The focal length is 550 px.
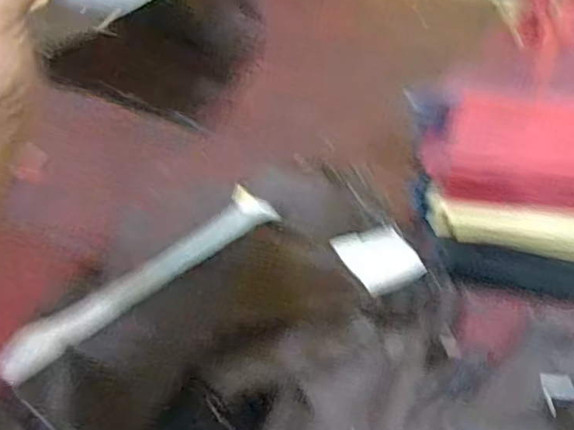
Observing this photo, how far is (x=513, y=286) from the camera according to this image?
0.768 m

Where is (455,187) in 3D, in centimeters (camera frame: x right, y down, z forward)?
(22.2, -3.5, 69.6)

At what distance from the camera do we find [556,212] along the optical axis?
665 millimetres

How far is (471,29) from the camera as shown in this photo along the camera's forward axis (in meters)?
1.363

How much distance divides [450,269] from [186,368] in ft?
1.364

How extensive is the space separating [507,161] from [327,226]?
0.915 feet

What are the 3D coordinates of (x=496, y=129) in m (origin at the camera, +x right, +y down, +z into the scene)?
(0.264, -0.107, 0.666)

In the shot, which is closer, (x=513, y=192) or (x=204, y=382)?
(x=204, y=382)

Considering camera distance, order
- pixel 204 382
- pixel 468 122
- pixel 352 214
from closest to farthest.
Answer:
1. pixel 204 382
2. pixel 468 122
3. pixel 352 214

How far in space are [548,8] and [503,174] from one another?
1.371 feet

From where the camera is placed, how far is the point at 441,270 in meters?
0.803

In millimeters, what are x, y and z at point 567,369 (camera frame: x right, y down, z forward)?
(351, 193, 628)

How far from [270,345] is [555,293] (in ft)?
1.377

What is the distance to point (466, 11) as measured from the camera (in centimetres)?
144.3

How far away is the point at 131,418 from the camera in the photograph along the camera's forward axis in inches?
23.31

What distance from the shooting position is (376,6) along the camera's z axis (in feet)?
4.623

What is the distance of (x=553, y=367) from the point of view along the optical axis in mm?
637

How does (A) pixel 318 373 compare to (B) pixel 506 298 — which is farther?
(B) pixel 506 298

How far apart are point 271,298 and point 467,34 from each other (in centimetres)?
99.3

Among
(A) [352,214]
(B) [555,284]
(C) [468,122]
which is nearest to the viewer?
(C) [468,122]

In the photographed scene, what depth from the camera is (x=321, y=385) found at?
0.632 meters

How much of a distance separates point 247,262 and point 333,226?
0.193 metres

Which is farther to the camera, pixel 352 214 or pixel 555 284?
pixel 352 214
